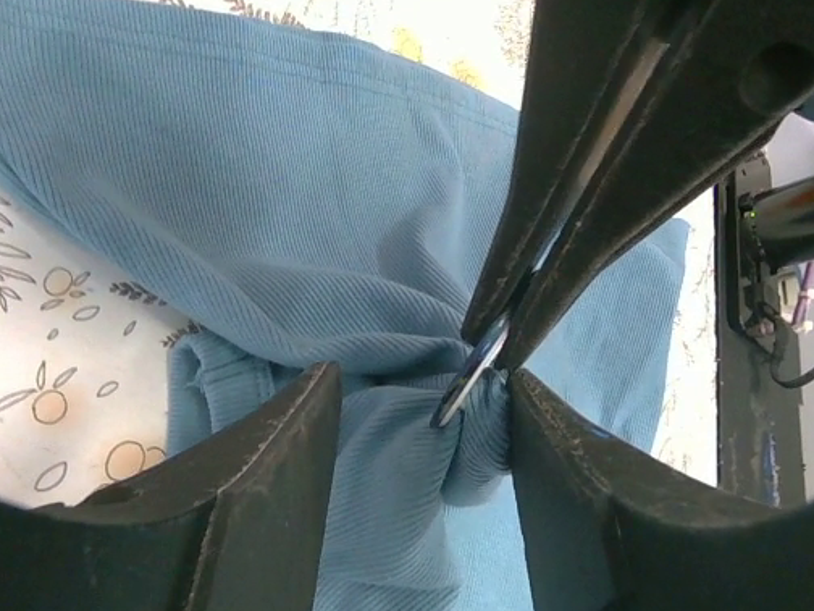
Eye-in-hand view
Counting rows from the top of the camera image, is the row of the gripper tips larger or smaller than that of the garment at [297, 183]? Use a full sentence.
The row number is larger for the gripper tips.
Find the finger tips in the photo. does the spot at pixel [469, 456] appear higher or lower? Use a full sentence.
The spot at pixel [469, 456] is lower in the photo.
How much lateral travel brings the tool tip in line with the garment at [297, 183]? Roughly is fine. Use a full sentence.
The off-center distance of the garment from the gripper centerline is 46 millimetres to the left.
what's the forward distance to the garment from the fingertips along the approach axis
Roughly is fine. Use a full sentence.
Projected onto the approach axis, the distance from the fingertips to the garment comes to 99 millimetres.
